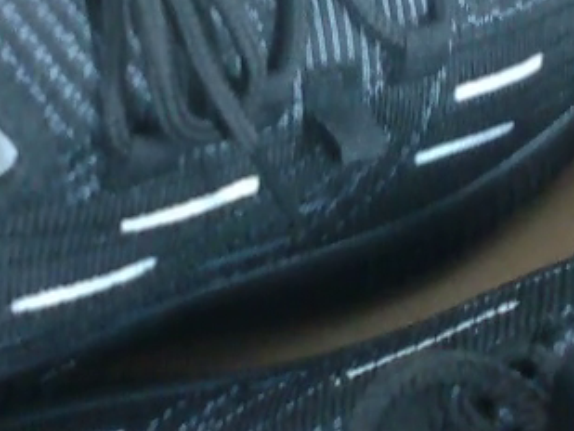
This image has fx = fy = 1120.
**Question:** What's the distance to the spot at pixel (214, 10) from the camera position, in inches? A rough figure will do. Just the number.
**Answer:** 6

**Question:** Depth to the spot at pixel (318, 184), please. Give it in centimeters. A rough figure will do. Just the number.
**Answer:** 19

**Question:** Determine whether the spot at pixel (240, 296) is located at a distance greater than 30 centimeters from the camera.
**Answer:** nope

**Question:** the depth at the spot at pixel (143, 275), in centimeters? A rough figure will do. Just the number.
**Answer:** 18

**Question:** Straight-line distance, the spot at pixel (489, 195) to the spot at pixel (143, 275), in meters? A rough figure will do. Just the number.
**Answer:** 0.08

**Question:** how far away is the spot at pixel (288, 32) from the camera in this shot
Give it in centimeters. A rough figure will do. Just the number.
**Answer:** 17

